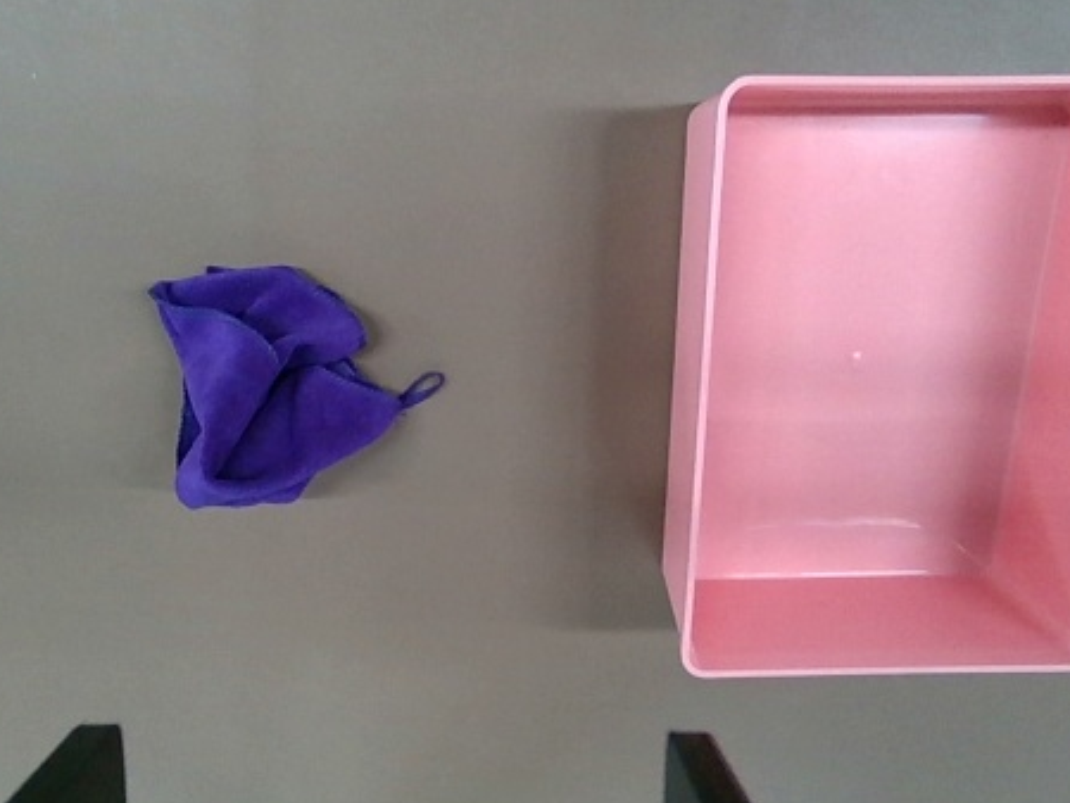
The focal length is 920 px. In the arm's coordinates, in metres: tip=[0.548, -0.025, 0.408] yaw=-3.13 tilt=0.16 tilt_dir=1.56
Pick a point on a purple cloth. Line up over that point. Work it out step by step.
Purple cloth: pixel (265, 383)
Spot straight below the gripper: (442, 329)
Offset right in the image ≈ -0.096 m
Offset up in the image ≈ -0.018 m
Image right, in the arm's axes = (cos(yaw), sin(yaw)) = (cos(-3.13), sin(-3.13)) = (-1.000, -0.012)
Image up, in the arm's axes = (-sin(yaw), cos(yaw)) = (0.012, -1.000)
Move = offset right × image right + offset up × image up = -0.096 × (-1.000, -0.012) + (-0.018) × (0.012, -1.000) = (0.096, 0.019) m
Target = tip + move = (0.548, -0.025) + (0.096, 0.019) = (0.644, -0.006) m
Length of the move = √(0.096² + 0.019²) = 0.098 m
Lined up already (within 0.02 m)? 0.098 ≥ 0.02, so no
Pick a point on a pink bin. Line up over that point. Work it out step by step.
Pink bin: pixel (685, 388)
Spot straight below the gripper: (442, 329)
Offset right in the image ≈ 0.139 m
Offset up in the image ≈ -0.027 m
Image right, in the arm's axes = (cos(yaw), sin(yaw)) = (cos(-3.13), sin(-3.13)) = (-1.000, -0.012)
Image up, in the arm's axes = (-sin(yaw), cos(yaw)) = (0.012, -1.000)
Move = offset right × image right + offset up × image up = 0.139 × (-1.000, -0.012) + (-0.027) × (0.012, -1.000) = (-0.139, 0.025) m
Target = tip + move = (0.548, -0.025) + (-0.139, 0.025) = (0.409, 0.000) m
Length of the move = √((-0.139)² + 0.025²) = 0.141 m
Lined up already (within 0.02 m)? 0.141 ≥ 0.02, so no
